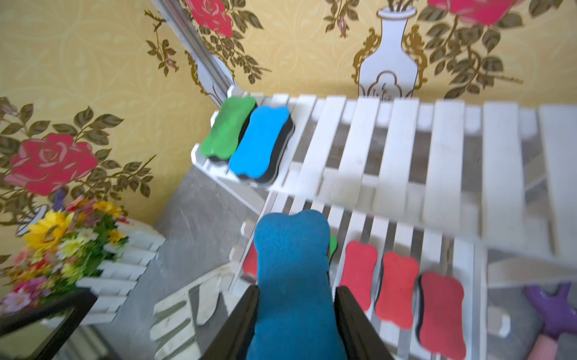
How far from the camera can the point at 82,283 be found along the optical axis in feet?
1.33

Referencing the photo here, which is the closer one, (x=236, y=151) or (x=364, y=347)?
(x=364, y=347)

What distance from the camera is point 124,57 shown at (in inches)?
18.84

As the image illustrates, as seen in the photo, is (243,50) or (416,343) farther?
(243,50)

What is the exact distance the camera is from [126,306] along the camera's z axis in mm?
488

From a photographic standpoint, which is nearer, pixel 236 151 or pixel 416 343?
pixel 236 151

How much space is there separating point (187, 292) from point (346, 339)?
1.607ft

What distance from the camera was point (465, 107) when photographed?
161mm

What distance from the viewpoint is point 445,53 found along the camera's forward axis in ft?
1.26

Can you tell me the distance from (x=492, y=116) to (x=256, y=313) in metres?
0.20

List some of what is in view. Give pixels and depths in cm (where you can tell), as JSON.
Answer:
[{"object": "blue eraser", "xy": [292, 249], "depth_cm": 9.8}, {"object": "purple garden fork", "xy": [555, 311]}]

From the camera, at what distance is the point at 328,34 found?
0.44 metres

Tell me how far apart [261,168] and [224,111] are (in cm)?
8.3

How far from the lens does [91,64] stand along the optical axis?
0.43 metres

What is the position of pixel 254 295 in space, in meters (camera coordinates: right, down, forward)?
(-0.017, 0.045, 0.085)

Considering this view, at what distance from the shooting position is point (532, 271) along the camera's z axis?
0.16 metres

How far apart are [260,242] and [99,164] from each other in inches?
23.33

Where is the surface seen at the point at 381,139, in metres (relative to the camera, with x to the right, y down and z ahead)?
(0.076, -0.034, 0.178)
